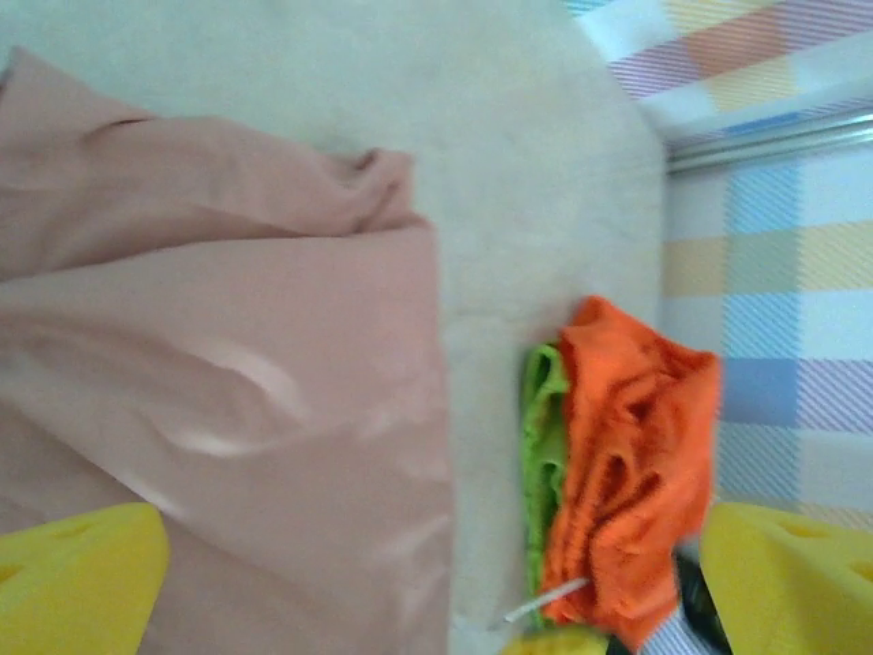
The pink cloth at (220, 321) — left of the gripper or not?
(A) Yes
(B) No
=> A
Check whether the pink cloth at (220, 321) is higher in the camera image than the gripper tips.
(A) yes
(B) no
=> A
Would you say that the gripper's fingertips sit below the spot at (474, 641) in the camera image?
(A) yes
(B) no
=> B
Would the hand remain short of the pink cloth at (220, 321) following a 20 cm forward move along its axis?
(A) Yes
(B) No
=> B
